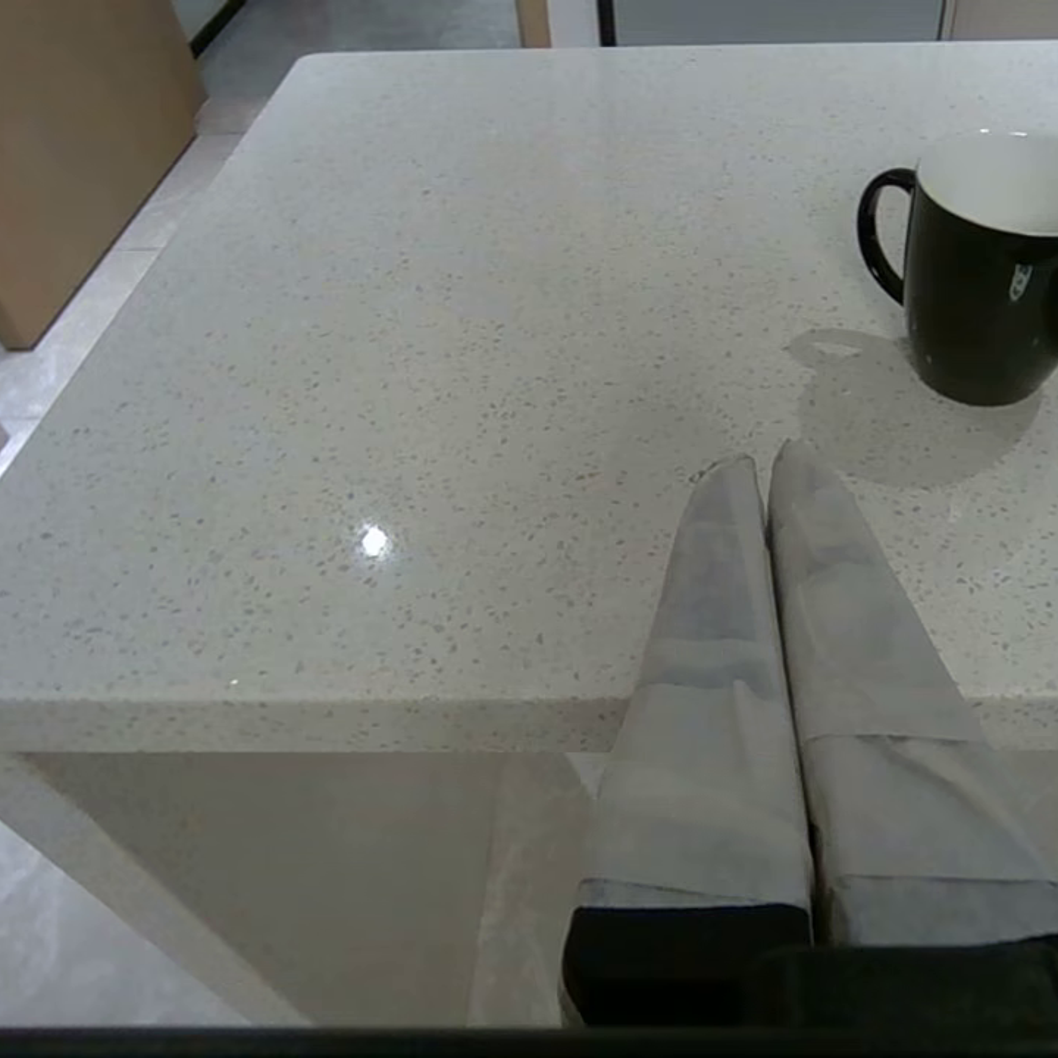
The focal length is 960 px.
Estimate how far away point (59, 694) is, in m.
0.356
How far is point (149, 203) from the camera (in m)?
2.354
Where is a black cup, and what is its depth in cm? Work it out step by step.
Location: (1023, 200)
Edges: (920, 375), (1034, 134)
Span in pixels = √((1034 − 920)² + (375 − 134)²) = 267 px
Actual span ≈ 11.6 cm
Distance = focal length × actual span ÷ span in pixels = 960 × 11.6 ÷ 267 = 41.7 cm
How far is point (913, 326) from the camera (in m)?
0.437
